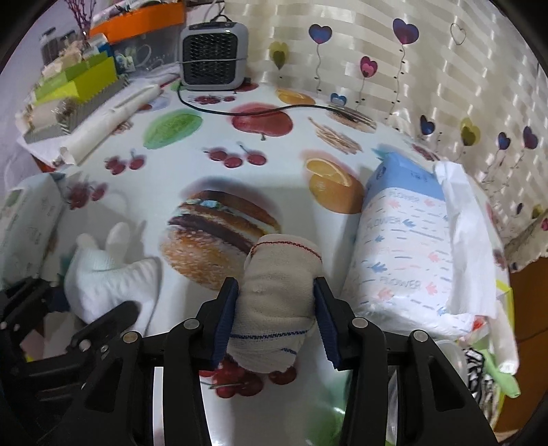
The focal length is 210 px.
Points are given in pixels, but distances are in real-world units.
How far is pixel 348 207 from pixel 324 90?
0.340 meters

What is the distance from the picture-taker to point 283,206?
18.5cm

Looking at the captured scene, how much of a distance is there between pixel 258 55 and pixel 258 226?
1.411ft

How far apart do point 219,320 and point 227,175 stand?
0.149 m

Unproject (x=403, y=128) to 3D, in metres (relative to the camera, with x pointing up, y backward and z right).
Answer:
(0.252, -0.402, 0.325)

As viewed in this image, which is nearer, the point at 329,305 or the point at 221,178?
the point at 329,305

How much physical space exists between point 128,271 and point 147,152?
161 millimetres

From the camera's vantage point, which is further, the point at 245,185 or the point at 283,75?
the point at 283,75

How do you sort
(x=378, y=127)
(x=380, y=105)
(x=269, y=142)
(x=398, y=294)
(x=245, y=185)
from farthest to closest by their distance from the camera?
1. (x=380, y=105)
2. (x=378, y=127)
3. (x=269, y=142)
4. (x=245, y=185)
5. (x=398, y=294)

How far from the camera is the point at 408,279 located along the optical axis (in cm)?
9.1

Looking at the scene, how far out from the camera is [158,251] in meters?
0.149

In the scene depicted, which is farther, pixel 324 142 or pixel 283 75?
pixel 283 75

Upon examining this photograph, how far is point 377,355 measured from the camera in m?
0.056

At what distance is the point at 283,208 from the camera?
184 millimetres

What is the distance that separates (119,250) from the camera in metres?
0.135

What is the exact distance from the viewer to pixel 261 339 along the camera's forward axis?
0.092 meters

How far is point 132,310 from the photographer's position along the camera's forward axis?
0.354 ft

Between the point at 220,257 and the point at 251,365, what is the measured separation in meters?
0.082

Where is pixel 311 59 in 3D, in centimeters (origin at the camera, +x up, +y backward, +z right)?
(35.6, -32.9, 8.1)

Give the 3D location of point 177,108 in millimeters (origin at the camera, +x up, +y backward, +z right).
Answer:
(191, -266, -149)

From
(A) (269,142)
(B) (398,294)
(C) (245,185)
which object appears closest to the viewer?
(B) (398,294)

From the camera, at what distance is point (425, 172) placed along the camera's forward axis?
137mm

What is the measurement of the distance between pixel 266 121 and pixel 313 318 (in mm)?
249
